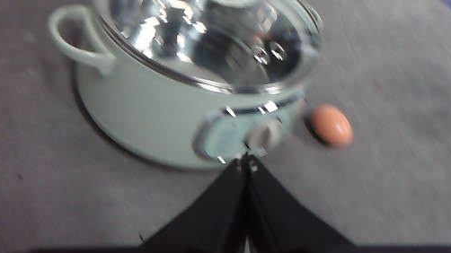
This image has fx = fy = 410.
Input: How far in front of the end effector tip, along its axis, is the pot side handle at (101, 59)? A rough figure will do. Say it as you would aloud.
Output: Twenty-one centimetres.
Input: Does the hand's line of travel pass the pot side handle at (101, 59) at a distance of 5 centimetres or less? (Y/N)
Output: N.
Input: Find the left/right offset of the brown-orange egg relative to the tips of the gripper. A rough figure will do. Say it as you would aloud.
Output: Eleven centimetres right.
